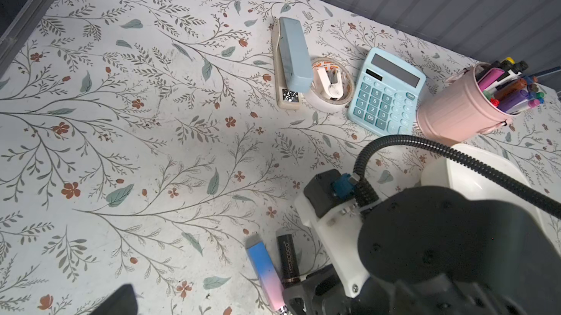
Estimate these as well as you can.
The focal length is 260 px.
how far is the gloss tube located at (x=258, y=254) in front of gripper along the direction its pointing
Roughly 15.3 cm.
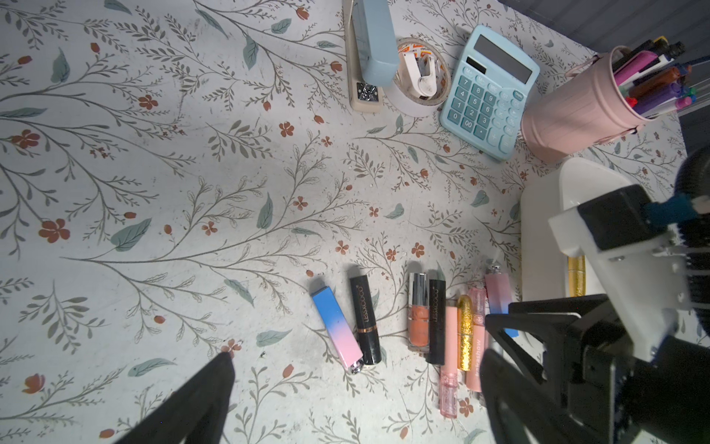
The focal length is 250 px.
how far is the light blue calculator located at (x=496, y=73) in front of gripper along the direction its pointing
Roughly 34.4 cm.
